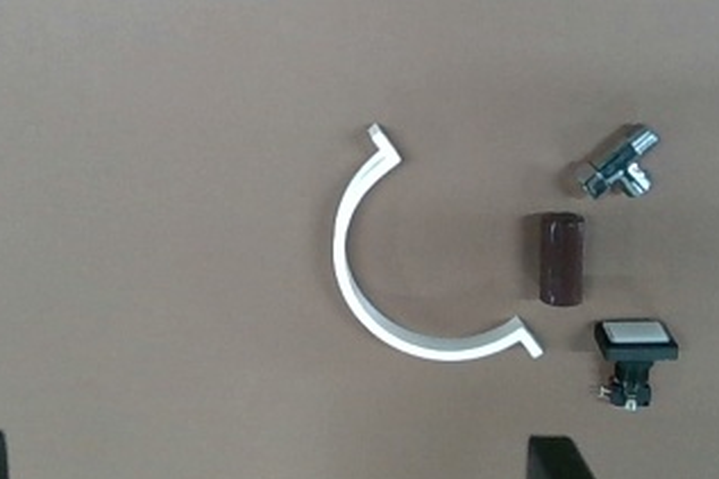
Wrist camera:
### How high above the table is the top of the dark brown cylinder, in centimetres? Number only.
2.5

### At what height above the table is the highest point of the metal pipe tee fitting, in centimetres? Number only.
1.9

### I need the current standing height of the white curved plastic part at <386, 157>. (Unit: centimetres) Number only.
2.3

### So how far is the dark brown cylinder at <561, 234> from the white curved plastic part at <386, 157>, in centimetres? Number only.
13.1

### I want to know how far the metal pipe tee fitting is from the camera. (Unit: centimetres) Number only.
59.5

